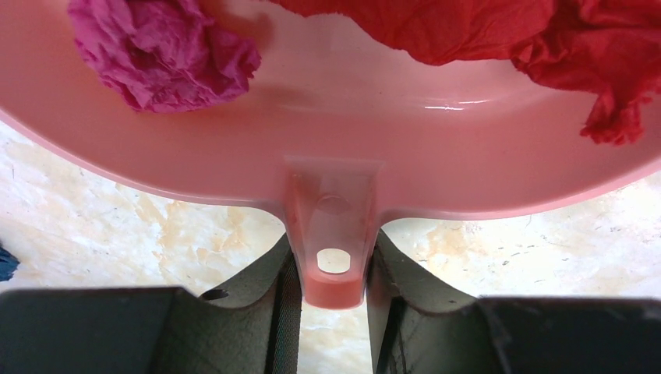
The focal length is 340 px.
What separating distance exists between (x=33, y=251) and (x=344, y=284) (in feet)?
0.846

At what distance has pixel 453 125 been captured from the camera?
0.319 feet

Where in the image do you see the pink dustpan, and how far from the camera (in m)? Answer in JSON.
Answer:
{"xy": [335, 175], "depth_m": 0.094}

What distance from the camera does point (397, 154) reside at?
9.5 cm

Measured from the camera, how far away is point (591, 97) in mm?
78

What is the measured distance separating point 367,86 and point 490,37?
0.118ft

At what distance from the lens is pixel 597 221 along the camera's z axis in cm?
12.2

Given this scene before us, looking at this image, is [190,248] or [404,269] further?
[190,248]

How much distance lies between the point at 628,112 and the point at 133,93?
10.8 centimetres

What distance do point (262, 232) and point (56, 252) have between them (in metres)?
0.178

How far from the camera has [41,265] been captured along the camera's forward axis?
26.0 centimetres

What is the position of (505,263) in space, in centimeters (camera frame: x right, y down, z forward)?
(7.5, 3.4, 14.8)

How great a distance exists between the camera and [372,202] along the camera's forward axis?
9.4 cm

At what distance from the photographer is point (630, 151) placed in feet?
0.218

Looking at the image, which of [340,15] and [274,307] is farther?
[340,15]

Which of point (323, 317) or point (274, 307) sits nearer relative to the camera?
point (274, 307)

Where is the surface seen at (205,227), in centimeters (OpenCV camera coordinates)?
(-6.9, 2.1, 17.7)

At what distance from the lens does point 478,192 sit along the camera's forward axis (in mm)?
84
